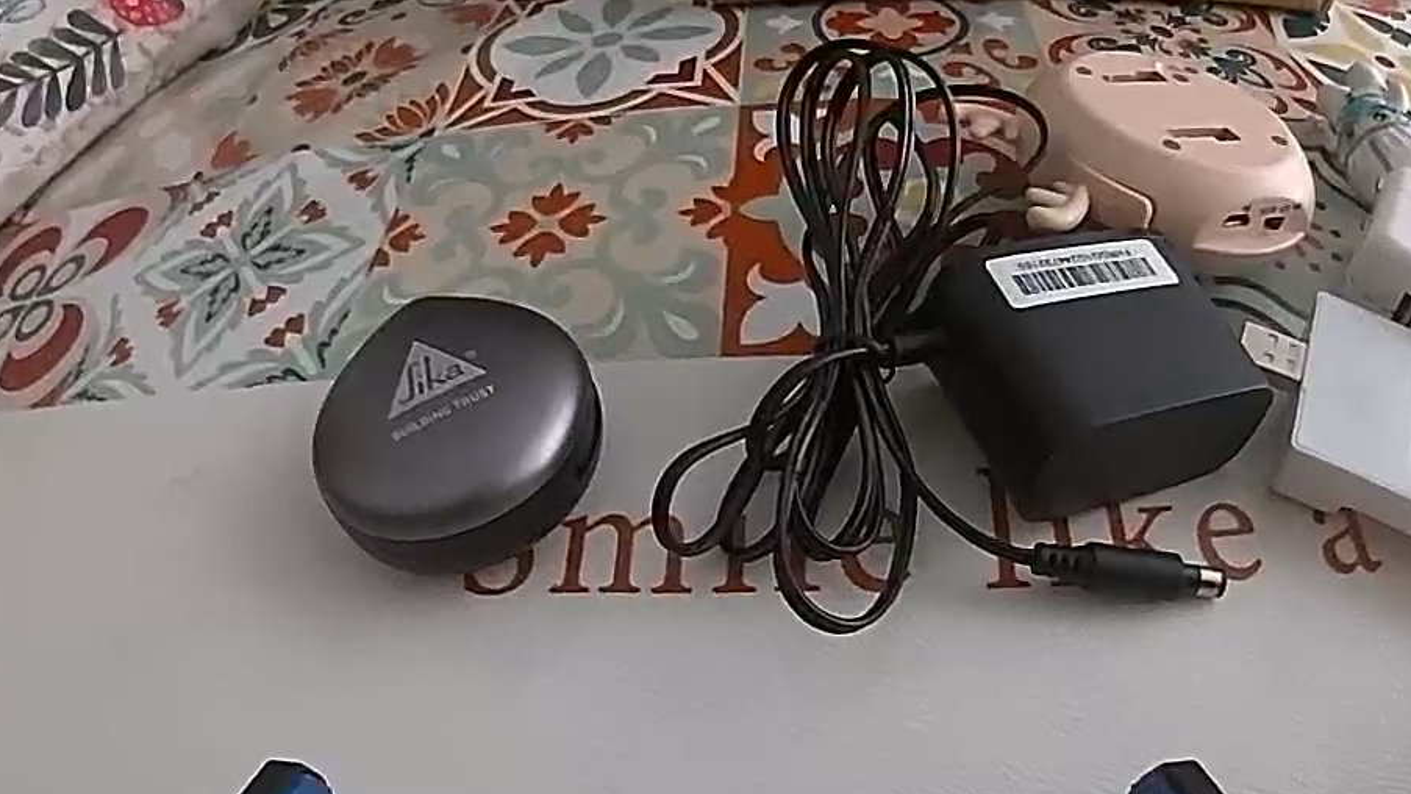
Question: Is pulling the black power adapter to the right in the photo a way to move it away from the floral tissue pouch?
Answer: yes

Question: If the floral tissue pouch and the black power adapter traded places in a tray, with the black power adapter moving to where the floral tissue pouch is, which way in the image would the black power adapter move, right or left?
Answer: left

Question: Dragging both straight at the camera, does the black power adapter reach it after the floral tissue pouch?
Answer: no

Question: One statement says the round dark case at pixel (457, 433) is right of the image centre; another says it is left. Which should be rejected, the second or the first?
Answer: the first

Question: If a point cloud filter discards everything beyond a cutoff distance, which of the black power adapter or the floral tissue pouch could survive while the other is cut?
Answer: the black power adapter

